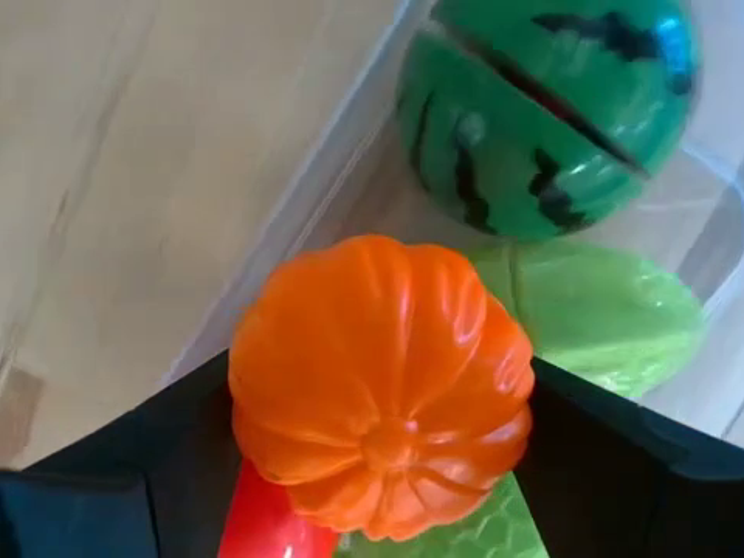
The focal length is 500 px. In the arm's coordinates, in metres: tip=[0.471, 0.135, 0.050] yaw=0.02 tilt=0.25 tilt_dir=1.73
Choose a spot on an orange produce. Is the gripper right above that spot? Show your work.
Orange produce: pixel (377, 380)
Where the gripper would land: (376, 368)
Gap right in the picture: about -0.002 m
Gap up in the picture: about 0.008 m, ignoring height (the point only appears below the landing spot because of the viewpoint)
Picture right, in the arm's axes = (cos(yaw), sin(yaw)) = (cos(0.02), sin(0.02)) = (1.000, 0.020)
Picture up, in the arm's axes = (-sin(yaw), cos(yaw)) = (-0.020, 1.000)
Move = gap right * picture right + gap up * picture up = -0.002 * (1.000, 0.020) + 0.008 * (-0.020, 1.000) = (-0.002, 0.008) m
Goal = tip + move = (0.471, 0.135) + (-0.002, 0.008) = (0.469, 0.143) m
Distance to move = sqrt((-0.002)^2 + 0.008^2) = 0.008 m
Lined up (within 0.02 m)? 0.008 < 0.02, so yes
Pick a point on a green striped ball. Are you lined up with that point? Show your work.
Green striped ball: pixel (552, 107)
Where the gripper would land: (376, 368)
Gap right in the picture: about 0.033 m
Gap up in the picture: about 0.053 m
Picture right, in the arm's axes = (cos(yaw), sin(yaw)) = (cos(0.02), sin(0.02)) = (1.000, 0.020)
Picture up, in the arm's axes = (-sin(yaw), cos(yaw)) = (-0.020, 1.000)
Move = gap right * picture right + gap up * picture up = 0.033 * (1.000, 0.020) + 0.053 * (-0.020, 1.000) = (0.032, 0.054) m
Goal = tip + move = (0.471, 0.135) + (0.032, 0.054) = (0.503, 0.189) m
Distance to move = sqrt(0.032^2 + 0.054^2) = 0.063 m
Lined up (within 0.02 m)? 0.063 >= 0.02, so no
